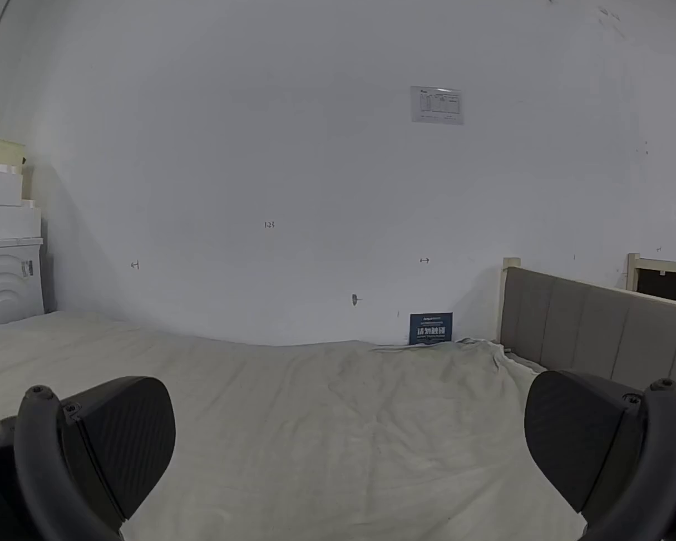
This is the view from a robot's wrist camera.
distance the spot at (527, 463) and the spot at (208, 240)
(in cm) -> About 125.6 centimetres.
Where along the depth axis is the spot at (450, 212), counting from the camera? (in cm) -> I'd say 118.3 centimetres.
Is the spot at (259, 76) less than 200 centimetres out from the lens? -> yes
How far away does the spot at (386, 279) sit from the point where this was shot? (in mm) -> Its depth is about 1223 millimetres.
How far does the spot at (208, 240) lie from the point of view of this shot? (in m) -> Roughly 1.218 metres from the viewpoint.
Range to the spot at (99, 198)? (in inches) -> About 47.8 inches.
